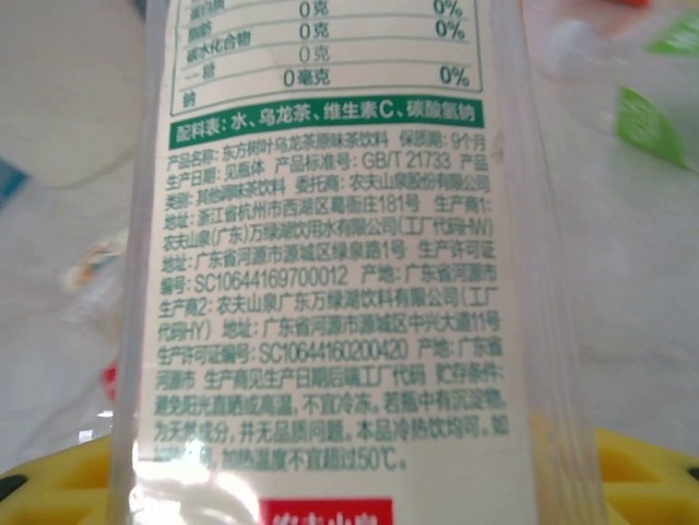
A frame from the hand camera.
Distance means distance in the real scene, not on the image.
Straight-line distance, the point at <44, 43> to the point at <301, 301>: 45.5 cm.
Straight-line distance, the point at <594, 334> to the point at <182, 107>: 21.0 cm.
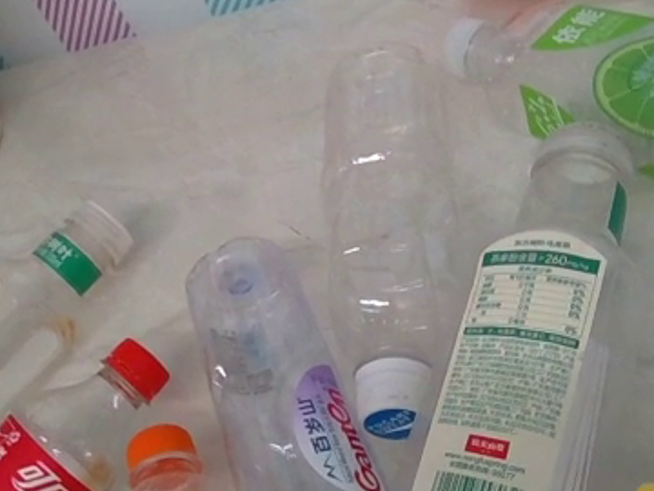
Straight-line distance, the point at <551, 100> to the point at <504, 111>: 4.2 cm.
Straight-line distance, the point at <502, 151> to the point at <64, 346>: 27.2 cm.
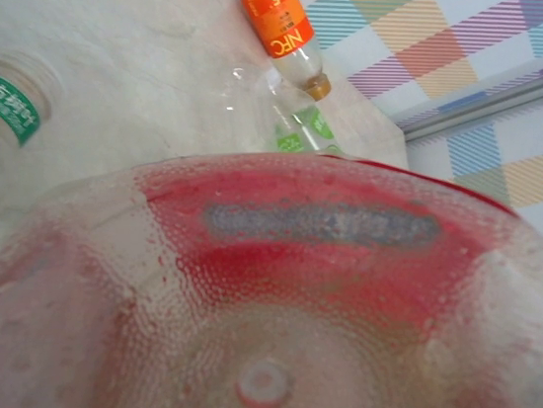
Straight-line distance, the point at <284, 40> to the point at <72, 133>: 27.4 cm.
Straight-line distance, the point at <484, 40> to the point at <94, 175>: 61.9 cm.
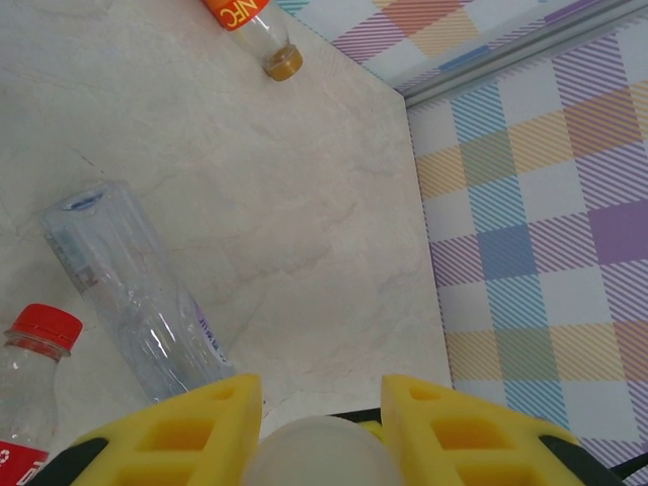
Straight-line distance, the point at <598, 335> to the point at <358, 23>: 59.8 cm.
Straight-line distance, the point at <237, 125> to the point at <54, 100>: 16.7 cm.
